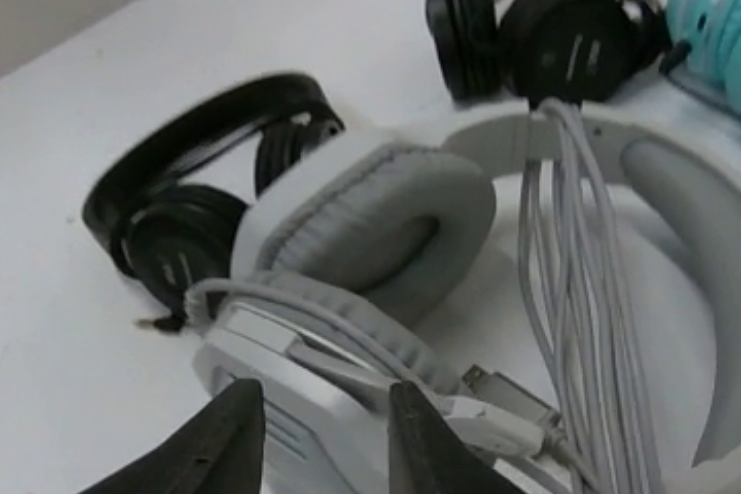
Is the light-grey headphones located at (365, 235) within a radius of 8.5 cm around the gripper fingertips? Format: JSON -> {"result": false}
